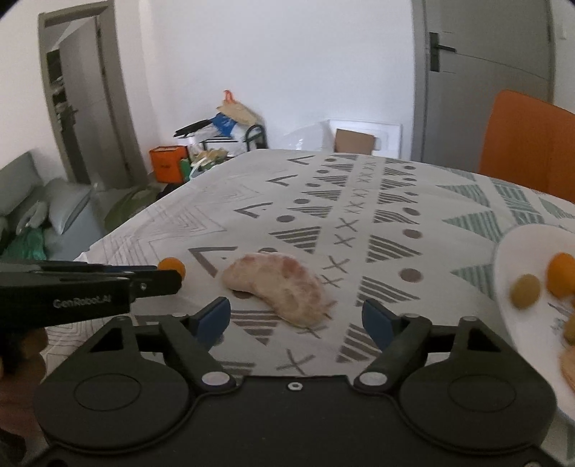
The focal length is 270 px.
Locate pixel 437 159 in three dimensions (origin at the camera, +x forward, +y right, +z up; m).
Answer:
(1.402, 0.854, 0.469)

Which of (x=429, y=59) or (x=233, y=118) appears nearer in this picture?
(x=429, y=59)

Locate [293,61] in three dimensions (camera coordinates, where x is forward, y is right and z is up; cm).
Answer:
(144.0, -1.1, 111.8)

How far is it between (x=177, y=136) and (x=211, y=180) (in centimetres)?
171.4

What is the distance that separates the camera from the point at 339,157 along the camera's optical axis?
42.9cm

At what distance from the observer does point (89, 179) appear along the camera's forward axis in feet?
7.71

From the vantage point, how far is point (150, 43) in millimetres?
1695

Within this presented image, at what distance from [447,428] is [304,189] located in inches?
12.54

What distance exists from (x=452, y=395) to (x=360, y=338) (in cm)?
12.5

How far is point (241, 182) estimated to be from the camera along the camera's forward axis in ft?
1.25

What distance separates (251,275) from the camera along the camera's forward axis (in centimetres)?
20.1

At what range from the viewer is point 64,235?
1046 mm

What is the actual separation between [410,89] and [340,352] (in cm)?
156.3

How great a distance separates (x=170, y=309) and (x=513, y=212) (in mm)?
391

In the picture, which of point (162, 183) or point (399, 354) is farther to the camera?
point (162, 183)

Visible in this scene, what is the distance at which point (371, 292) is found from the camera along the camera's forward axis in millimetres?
195

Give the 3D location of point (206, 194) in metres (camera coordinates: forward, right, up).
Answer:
(0.359, -0.124, 0.061)

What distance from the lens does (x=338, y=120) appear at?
5.104 ft

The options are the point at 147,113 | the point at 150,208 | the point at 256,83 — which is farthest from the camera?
the point at 147,113

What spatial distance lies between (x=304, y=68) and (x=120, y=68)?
1.78 m

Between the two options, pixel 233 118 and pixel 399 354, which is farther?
pixel 233 118

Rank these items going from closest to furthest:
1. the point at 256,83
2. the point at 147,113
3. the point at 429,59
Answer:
the point at 429,59 → the point at 256,83 → the point at 147,113

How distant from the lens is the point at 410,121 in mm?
1368
